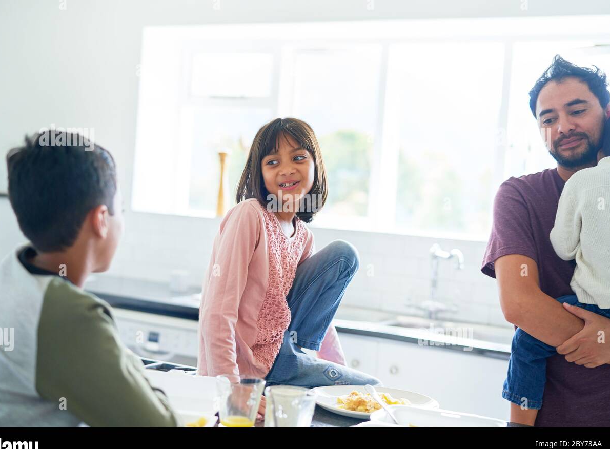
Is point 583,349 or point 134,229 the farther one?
point 134,229

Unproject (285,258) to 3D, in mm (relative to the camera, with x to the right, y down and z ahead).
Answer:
(-52, 93, 1665)

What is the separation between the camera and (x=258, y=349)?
1.54 meters

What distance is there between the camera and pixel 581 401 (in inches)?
57.0

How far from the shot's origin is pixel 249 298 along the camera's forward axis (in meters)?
1.54

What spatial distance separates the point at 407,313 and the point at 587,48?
1.53m

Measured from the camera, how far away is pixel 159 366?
1386 millimetres

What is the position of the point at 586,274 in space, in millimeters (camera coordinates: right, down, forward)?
(656, 118, 1439)

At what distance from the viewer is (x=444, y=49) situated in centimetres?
325

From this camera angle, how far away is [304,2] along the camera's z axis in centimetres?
318

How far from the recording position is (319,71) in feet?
11.5

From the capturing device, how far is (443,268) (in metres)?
3.01

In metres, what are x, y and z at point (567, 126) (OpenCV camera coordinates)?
(0.67, -0.25, 1.58)

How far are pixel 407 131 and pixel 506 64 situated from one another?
59 cm

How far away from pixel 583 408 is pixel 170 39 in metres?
3.12

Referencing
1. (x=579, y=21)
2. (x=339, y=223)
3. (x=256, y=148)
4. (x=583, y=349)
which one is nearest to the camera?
(x=583, y=349)

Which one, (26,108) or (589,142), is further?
(26,108)

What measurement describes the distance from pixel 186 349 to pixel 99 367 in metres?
1.92

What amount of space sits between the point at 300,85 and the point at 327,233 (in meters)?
0.94

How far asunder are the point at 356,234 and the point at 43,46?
2.31 m

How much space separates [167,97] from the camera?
3.78m

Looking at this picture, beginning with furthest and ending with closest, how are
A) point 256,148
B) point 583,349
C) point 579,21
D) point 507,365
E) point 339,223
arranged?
point 339,223
point 579,21
point 507,365
point 256,148
point 583,349

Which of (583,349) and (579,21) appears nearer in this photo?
(583,349)
